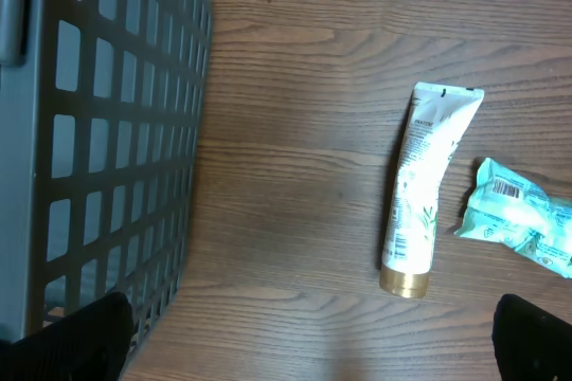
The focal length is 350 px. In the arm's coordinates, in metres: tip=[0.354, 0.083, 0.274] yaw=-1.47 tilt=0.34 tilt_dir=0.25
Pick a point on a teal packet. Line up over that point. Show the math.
Teal packet: pixel (525, 220)
Spot straight below the gripper: (320, 192)
Gap right in the image ≈ 0.194 m
Gap up in the image ≈ -0.018 m
Image right, in the arm's axes = (cos(yaw), sin(yaw)) = (cos(-1.47), sin(-1.47)) = (0.101, -0.995)
Image up, in the arm's axes = (-sin(yaw), cos(yaw)) = (0.995, 0.101)
Move = gap right * image right + gap up * image up = 0.194 * (0.101, -0.995) + (-0.018) * (0.995, 0.101) = (0.002, -0.195) m
Goal = tip + move = (0.354, 0.083) + (0.002, -0.195) = (0.356, -0.112) m
Distance to move = sqrt(0.002^2 + (-0.195)^2) = 0.195 m
Lined up already (within 0.02 m)? 0.195 >= 0.02, so no
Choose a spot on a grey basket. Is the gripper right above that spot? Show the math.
Grey basket: pixel (88, 115)
Spot straight below the gripper: (320, 192)
Gap right in the image ≈ -0.102 m
Gap up in the image ≈ 0.060 m
Image right, in the arm's axes = (cos(yaw), sin(yaw)) = (cos(-1.47), sin(-1.47)) = (0.101, -0.995)
Image up, in the arm's axes = (-sin(yaw), cos(yaw)) = (0.995, 0.101)
Move = gap right * image right + gap up * image up = -0.102 * (0.101, -0.995) + 0.060 * (0.995, 0.101) = (0.049, 0.108) m
Goal = tip + move = (0.354, 0.083) + (0.049, 0.108) = (0.403, 0.191) m
Distance to move = sqrt(0.049^2 + 0.108^2) = 0.119 m
Lined up (within 0.02 m)? 0.119 >= 0.02, so no
